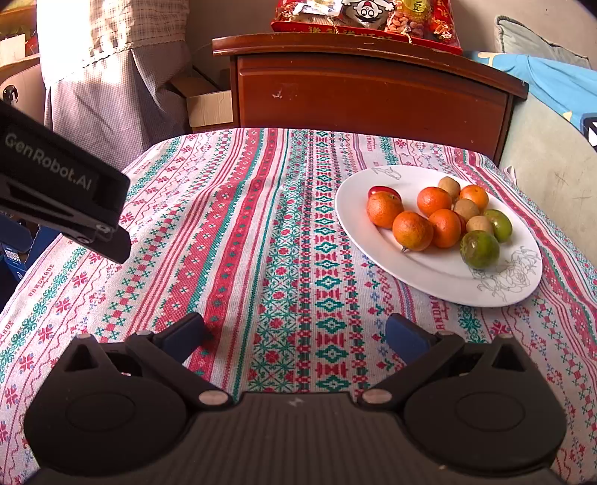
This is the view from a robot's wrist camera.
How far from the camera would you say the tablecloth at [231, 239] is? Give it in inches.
8.5 inches
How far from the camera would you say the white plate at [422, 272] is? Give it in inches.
6.8 inches
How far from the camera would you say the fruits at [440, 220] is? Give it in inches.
7.5 inches
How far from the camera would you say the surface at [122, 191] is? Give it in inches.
3.0 inches
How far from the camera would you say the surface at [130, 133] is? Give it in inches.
17.6 inches
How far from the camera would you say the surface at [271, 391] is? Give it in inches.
4.8 inches
